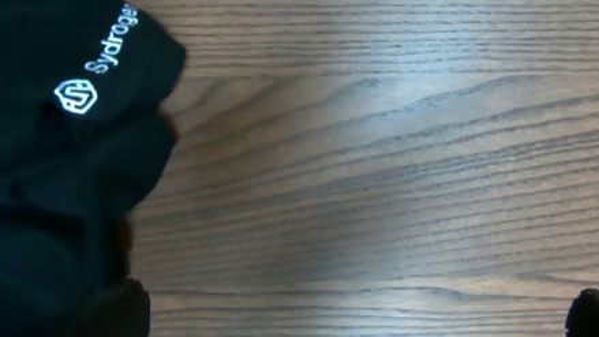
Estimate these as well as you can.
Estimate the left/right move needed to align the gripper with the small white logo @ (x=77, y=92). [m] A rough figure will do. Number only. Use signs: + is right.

-0.13

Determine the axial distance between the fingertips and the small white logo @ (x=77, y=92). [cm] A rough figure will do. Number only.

12

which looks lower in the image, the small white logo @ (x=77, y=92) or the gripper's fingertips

the gripper's fingertips

